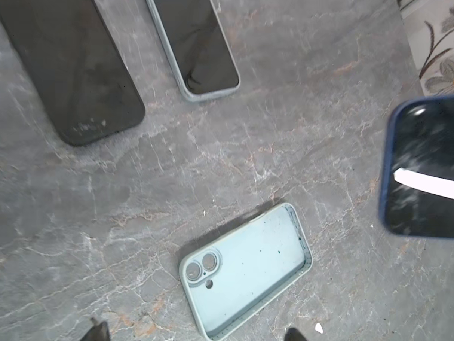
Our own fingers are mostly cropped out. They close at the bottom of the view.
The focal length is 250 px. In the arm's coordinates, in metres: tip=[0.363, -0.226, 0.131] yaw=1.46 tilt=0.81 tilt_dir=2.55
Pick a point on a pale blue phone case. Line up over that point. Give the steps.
Pale blue phone case: pixel (255, 260)
Spot straight below the gripper: (127, 297)
Gap right in the picture ~ 0.127 m
Gap up in the picture ~ 0.025 m
Picture right, in the arm's axes = (cos(yaw), sin(yaw)) = (cos(1.46), sin(1.46)) = (0.111, 0.994)
Picture up, in the arm's axes = (-sin(yaw), cos(yaw)) = (-0.994, 0.111)
Move = gap right * picture right + gap up * picture up = 0.127 * (0.111, 0.994) + 0.025 * (-0.994, 0.111) = (-0.011, 0.129) m
Goal = tip + move = (0.363, -0.226) + (-0.011, 0.129) = (0.352, -0.097) m
Length of the move = sqrt((-0.011)**2 + 0.129**2) = 0.129 m
Lined up before the move (within 0.02 m)? 0.129 >= 0.02, so no
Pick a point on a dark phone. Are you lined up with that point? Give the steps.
Dark phone: pixel (63, 43)
Spot straight below the gripper: (127, 297)
Gap right in the picture ~ -0.064 m
Gap up in the picture ~ 0.187 m
Picture right, in the arm's axes = (cos(yaw), sin(yaw)) = (cos(1.46), sin(1.46)) = (0.111, 0.994)
Picture up, in the arm's axes = (-sin(yaw), cos(yaw)) = (-0.994, 0.111)
Move = gap right * picture right + gap up * picture up = -0.064 * (0.111, 0.994) + 0.187 * (-0.994, 0.111) = (-0.193, -0.043) m
Goal = tip + move = (0.363, -0.226) + (-0.193, -0.043) = (0.170, -0.269) m
Length of the move = sqrt((-0.193)**2 + (-0.043)**2) = 0.198 m
Lined up (within 0.02 m)? 0.198 >= 0.02, so no
